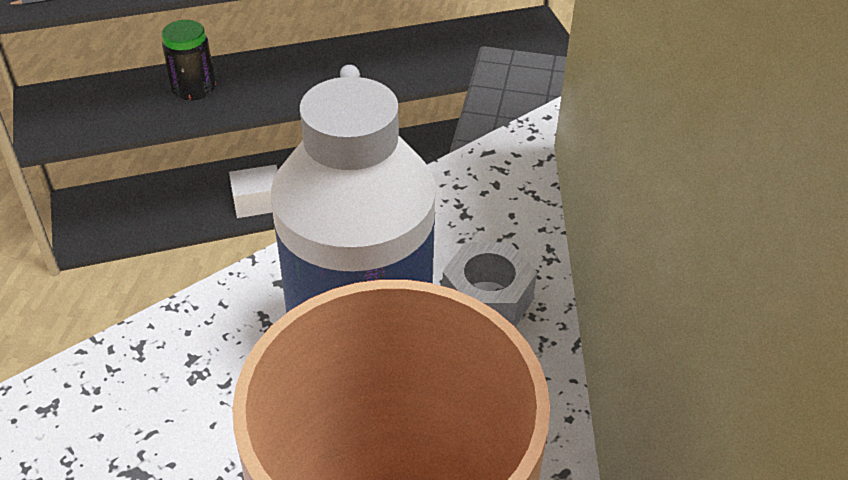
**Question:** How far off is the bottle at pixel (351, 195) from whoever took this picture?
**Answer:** Around 294 mm.

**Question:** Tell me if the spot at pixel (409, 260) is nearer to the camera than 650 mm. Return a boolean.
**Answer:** true

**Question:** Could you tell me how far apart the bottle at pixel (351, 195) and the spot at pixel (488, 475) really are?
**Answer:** Straight line: 94 mm.

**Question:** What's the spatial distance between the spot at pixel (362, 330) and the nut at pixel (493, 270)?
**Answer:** Roughly 140 mm in a straight line.

